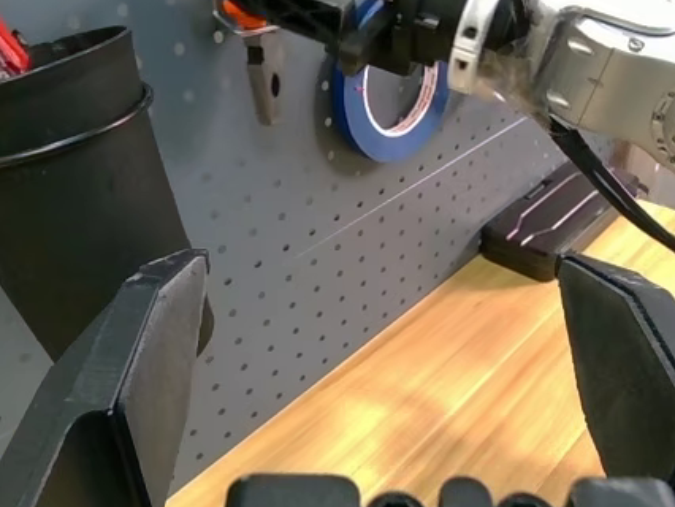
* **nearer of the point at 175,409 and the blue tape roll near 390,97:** point at 175,409
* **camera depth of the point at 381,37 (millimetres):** 290
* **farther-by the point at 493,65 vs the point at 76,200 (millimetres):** 75
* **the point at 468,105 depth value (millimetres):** 501
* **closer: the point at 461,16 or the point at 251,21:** point at 461,16
